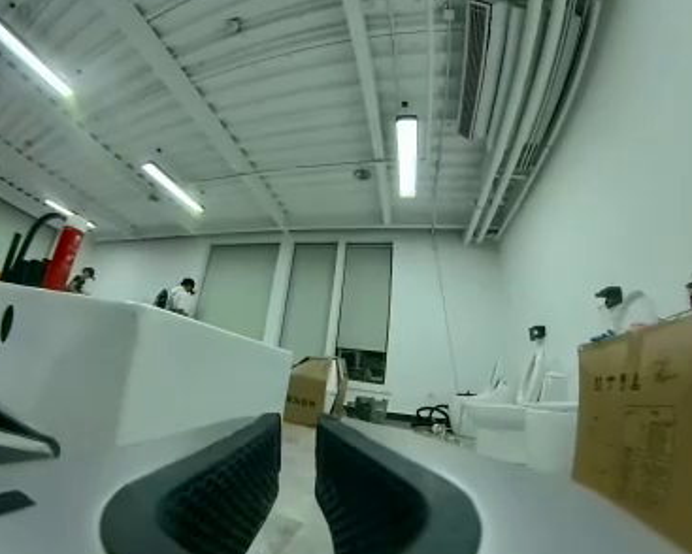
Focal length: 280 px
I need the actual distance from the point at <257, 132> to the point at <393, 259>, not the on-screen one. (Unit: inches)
roughly 108.5 in
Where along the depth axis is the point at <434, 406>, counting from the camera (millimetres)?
roughly 3662 mm
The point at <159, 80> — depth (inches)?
roughly 82.9 in
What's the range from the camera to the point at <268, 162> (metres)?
roughly 3.387 m
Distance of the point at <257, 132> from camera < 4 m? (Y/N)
Y
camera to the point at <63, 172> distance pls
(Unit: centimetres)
roughly 315.0 cm
